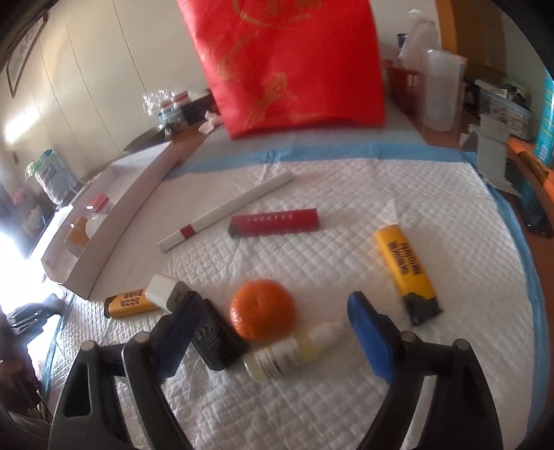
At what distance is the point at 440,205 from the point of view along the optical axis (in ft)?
0.52

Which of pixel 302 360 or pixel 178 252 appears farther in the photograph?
pixel 178 252

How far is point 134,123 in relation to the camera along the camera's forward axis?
0.77m

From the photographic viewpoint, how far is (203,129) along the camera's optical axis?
0.41 m

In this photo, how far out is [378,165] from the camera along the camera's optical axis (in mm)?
214

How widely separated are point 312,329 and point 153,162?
32.1 centimetres

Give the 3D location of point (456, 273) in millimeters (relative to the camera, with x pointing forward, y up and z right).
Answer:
(116, -31, 137)

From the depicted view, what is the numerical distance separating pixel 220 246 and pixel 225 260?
0.02m

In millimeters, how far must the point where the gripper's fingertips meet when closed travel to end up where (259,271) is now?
35

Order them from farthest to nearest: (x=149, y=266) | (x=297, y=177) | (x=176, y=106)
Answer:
(x=176, y=106) > (x=297, y=177) > (x=149, y=266)

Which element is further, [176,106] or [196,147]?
[176,106]

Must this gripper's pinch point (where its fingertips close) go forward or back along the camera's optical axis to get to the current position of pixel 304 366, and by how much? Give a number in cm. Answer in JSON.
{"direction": "back", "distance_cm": 2.0}

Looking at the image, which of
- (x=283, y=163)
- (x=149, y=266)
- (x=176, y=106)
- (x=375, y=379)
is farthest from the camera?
(x=176, y=106)

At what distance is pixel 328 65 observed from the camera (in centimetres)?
20.6

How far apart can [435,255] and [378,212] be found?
0.208 ft

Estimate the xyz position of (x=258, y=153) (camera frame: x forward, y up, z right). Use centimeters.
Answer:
(28.7, 11.2, -2.4)

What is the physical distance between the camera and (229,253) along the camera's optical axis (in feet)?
0.59

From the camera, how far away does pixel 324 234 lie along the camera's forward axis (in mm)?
170

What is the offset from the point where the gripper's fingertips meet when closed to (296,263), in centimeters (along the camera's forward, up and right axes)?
(3.0, 1.3, 1.5)

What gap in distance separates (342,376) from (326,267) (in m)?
0.08

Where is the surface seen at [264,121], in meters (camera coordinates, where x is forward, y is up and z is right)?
(0.293, 0.169, -0.017)

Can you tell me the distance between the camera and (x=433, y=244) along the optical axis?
0.449 ft

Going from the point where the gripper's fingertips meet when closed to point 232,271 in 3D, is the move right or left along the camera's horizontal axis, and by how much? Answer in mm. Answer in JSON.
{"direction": "left", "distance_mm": 35}

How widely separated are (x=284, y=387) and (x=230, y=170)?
10.00 inches

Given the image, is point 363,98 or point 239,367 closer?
point 239,367

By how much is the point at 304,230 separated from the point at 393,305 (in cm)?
9.2

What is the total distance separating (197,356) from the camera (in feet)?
0.41
